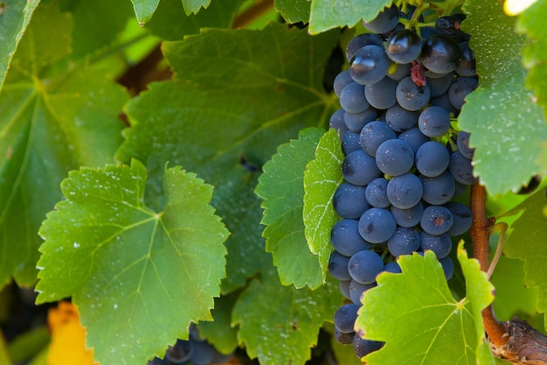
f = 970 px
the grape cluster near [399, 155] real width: 5.0 cm
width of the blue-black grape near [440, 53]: 1.5 cm
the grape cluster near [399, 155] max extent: 13.5 cm
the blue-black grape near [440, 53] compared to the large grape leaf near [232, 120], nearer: the blue-black grape
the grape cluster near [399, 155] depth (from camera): 36.7 cm
